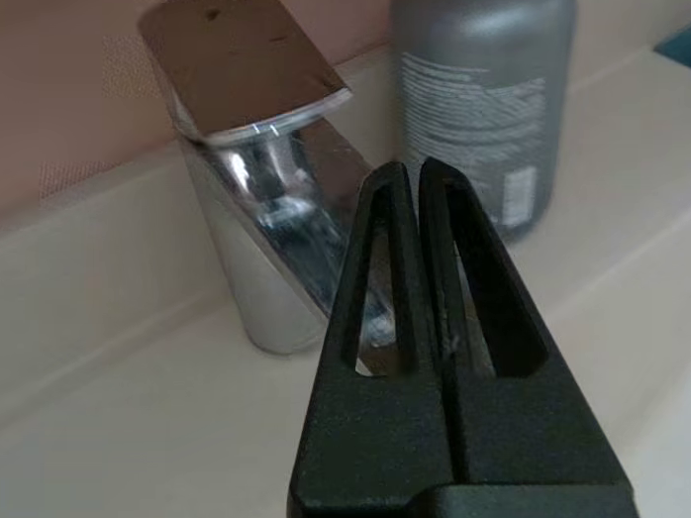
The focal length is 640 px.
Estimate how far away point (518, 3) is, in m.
0.241
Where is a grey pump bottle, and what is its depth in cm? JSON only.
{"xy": [482, 72], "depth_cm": 25.0}
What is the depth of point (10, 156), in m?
0.261
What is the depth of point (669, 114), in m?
0.381
